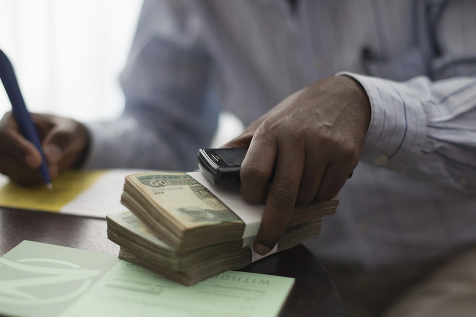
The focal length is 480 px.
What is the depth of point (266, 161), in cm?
29.8
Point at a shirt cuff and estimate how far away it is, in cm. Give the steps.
Location: (392, 122)
Opposite edges: (380, 78), (401, 170)
Size in the image = √((401 − 380)² + (170 − 78)²) = 94 px
Physical size ≈ 7.5 cm
Depth = focal length × physical size / size in the image = 480 × 7.5 / 94 = 38.3 cm
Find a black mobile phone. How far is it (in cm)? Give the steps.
Location: (225, 164)
Opposite edges: (198, 162), (351, 176)
Size in the image = √((351 − 198)² + (176 − 162)²) = 154 px
Physical size ≈ 10.2 cm
Depth = focal length × physical size / size in the image = 480 × 10.2 / 154 = 31.8 cm
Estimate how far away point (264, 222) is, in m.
0.293
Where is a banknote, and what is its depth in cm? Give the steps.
Location: (183, 198)
Opposite edges: (129, 176), (241, 222)
Size in the image = √((241 − 129)² + (222 − 176)²) = 121 px
Physical size ≈ 7.6 cm
Depth = focal length × physical size / size in the image = 480 × 7.6 / 121 = 30.1 cm
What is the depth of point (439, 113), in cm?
41.3
